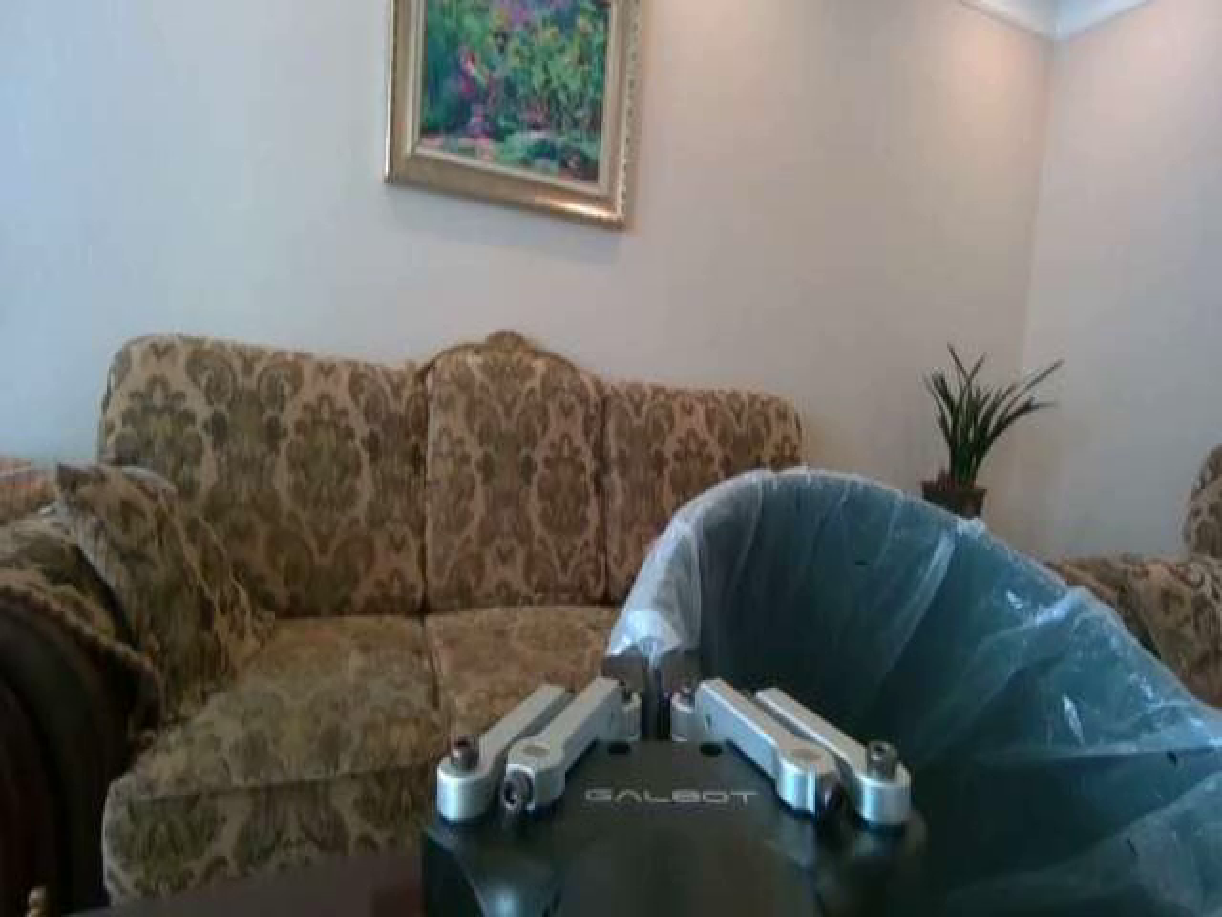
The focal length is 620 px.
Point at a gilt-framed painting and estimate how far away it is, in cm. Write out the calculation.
Location: (510, 90)
Edge pixels: (388, 103), (632, 114)
Apparent span = sqrt((632 - 388)^2 + (114 - 103)^2) = 244 px
Actual span: about 80.5 cm
Depth = focal length * actual span / apparent span = 620 * 80.5 / 244 = 204.5 cm
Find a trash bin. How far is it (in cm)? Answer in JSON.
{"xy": [1062, 759], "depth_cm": 27.2}
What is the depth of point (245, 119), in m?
1.75
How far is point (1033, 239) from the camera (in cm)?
314.1
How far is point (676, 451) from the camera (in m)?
2.00
